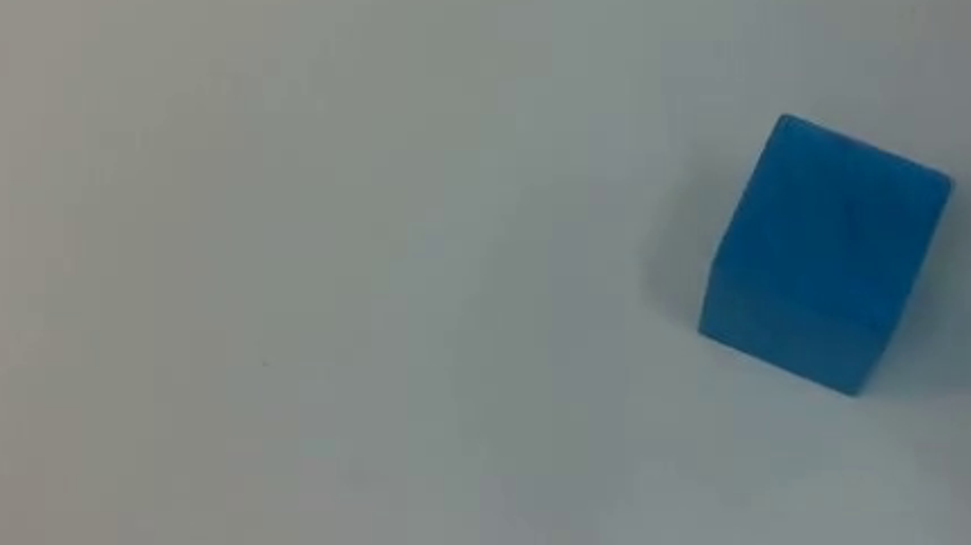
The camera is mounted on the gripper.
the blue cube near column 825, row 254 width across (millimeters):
49
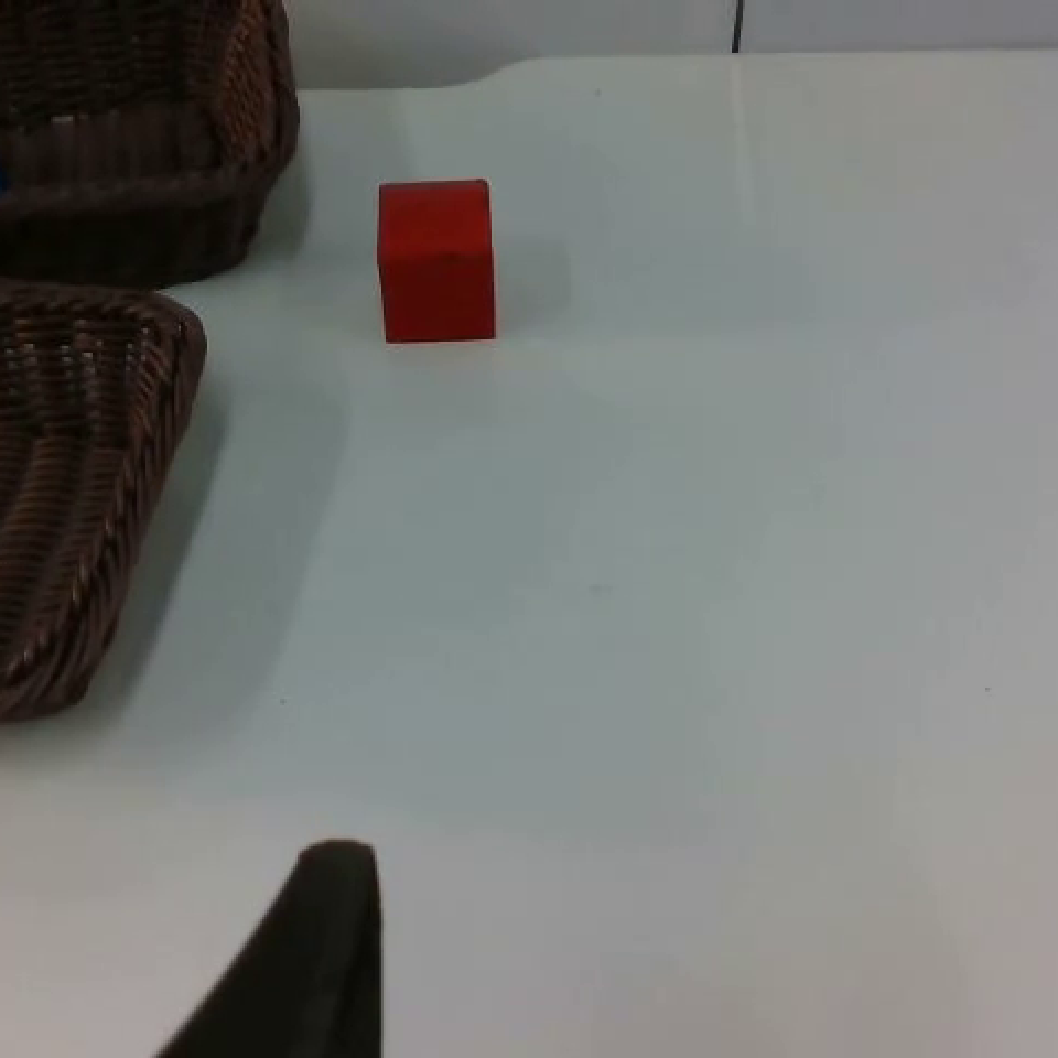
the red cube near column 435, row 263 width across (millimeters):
48
